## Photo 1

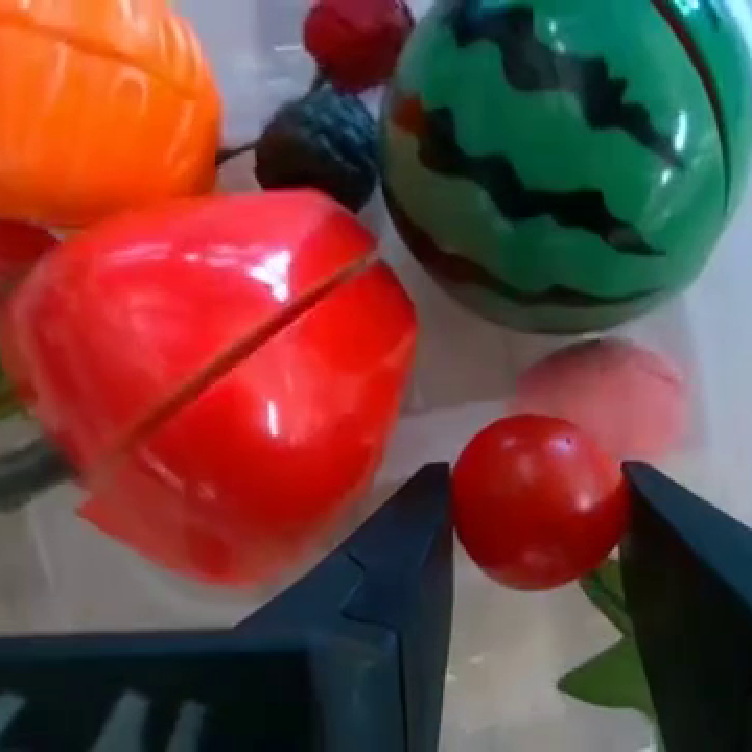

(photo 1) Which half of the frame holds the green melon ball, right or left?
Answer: right
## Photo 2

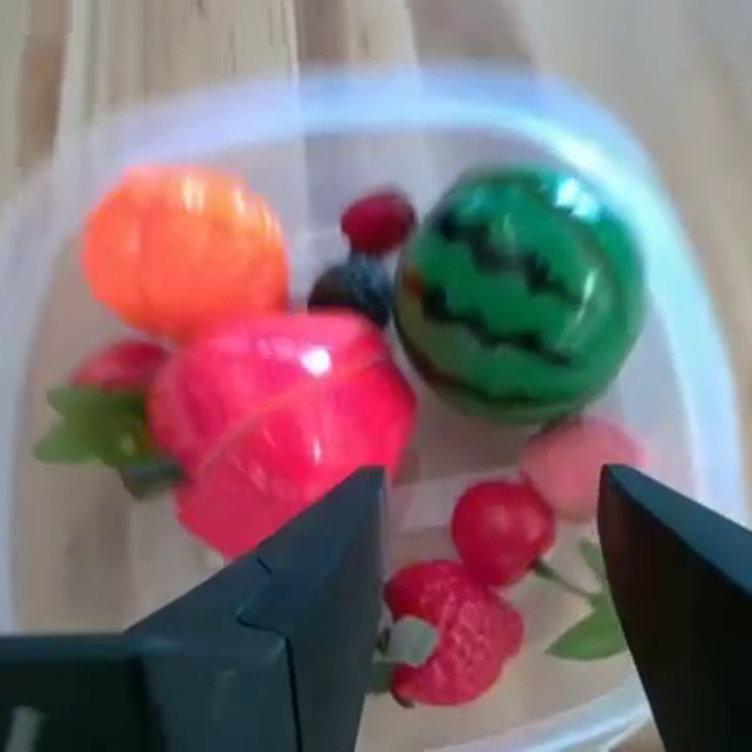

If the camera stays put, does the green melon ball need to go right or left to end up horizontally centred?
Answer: left
